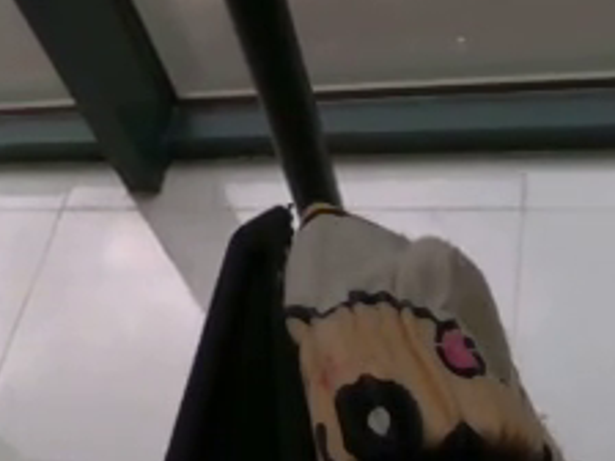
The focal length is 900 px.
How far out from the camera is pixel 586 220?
1.289 m

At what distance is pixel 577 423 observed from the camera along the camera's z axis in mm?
1144

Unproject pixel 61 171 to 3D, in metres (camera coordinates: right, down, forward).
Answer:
(-0.443, -0.105, 1.573)

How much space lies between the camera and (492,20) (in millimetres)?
1341

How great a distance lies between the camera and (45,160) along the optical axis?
1595mm

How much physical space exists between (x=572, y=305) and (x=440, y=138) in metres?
0.329

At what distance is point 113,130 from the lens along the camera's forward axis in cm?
140.5

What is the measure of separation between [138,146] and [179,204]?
11.6 centimetres

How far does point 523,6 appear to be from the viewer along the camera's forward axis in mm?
1315

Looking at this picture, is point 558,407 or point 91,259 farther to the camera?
point 91,259

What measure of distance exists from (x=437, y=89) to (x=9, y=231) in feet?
2.499

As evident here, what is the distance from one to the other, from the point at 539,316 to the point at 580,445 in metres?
0.183

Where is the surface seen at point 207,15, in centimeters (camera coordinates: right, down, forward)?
(-16.0, -33.6, 140.5)

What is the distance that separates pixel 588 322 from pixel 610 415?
0.424ft

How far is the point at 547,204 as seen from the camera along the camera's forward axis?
1318mm

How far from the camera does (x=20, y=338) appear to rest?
4.598ft

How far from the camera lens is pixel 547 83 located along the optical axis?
1384mm

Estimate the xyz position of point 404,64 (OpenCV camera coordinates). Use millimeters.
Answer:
(147, -257, 1427)

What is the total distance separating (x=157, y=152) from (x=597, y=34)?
70.0cm
